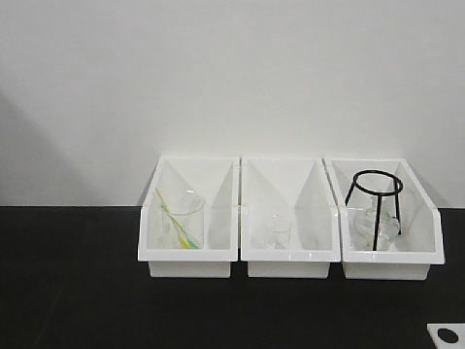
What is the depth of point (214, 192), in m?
0.94
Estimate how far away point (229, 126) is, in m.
0.90
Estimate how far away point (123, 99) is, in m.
0.87
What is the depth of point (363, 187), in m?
0.92
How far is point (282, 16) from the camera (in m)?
0.81
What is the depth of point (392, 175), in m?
0.91
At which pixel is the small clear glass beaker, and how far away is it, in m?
(276, 232), 0.867 m
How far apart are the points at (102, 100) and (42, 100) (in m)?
0.12
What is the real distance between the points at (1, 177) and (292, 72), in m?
0.61
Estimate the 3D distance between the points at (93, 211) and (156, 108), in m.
0.26
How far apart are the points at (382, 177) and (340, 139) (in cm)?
11.4
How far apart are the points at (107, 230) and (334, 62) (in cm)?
52.3
